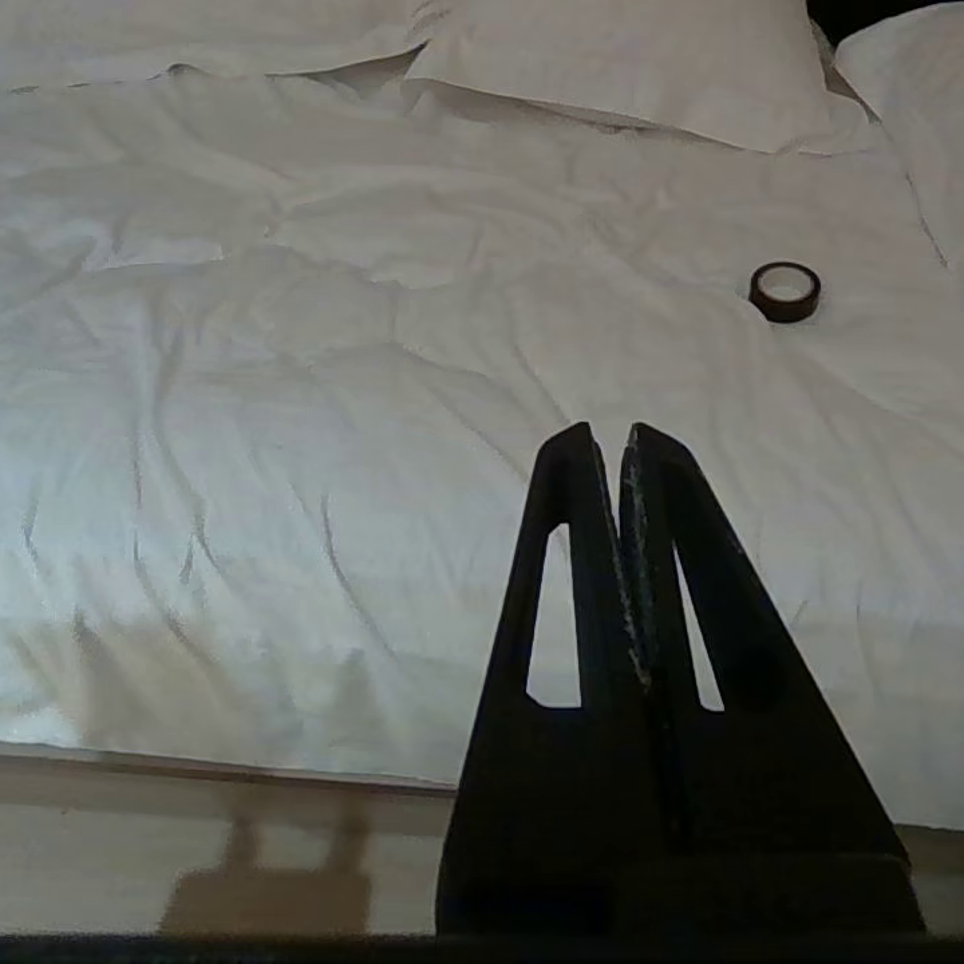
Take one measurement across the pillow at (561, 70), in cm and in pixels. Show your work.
Real size ~ 41.7 cm
Edges: (411, 67), (824, 76)
Size in pixels = sqrt((824 - 411)**2 + (76 - 67)**2) = 413 px
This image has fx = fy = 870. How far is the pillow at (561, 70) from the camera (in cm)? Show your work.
Distance from the camera = focal length * real size / size in pixels = 870 * 41.7 / 413 = 87.8 cm
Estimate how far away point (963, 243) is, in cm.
70.0
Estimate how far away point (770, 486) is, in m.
0.549
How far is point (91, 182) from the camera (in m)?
0.803
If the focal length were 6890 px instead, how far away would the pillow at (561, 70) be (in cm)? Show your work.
Distance from the camera = focal length * real size / size in pixels = 6890 * 41.7 / 413 = 695.7 cm
